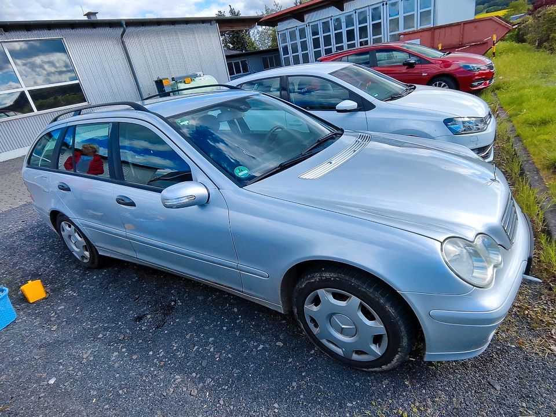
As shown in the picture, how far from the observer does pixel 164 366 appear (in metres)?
2.25

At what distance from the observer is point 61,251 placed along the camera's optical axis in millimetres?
4074

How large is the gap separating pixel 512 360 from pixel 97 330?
287cm

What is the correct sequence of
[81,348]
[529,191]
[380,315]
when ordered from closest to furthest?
[380,315] < [81,348] < [529,191]

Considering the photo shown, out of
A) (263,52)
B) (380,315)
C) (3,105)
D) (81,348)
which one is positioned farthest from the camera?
(263,52)

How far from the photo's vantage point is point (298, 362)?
2.12 metres

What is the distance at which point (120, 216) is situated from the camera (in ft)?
8.88

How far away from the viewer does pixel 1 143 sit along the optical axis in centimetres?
926

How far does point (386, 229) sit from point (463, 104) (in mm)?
3458

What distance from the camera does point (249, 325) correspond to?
97.5 inches

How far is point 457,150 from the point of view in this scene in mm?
2695

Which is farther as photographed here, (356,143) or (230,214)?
(356,143)

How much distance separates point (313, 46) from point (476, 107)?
16663mm

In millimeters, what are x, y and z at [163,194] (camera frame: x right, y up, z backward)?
(-688, 81, -2029)

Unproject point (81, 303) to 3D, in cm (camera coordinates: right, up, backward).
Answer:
(-178, -86, -307)

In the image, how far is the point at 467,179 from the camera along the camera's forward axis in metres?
2.09

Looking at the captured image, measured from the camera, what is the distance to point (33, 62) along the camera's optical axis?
392 inches

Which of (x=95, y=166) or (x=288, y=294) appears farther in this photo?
(x=95, y=166)

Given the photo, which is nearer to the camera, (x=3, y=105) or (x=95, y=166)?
(x=95, y=166)

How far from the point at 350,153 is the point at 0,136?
34.8 feet

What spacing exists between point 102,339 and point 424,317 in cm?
229

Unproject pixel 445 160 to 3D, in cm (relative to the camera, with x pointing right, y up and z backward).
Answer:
(115, 33, -233)

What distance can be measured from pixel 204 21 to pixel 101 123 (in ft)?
46.7
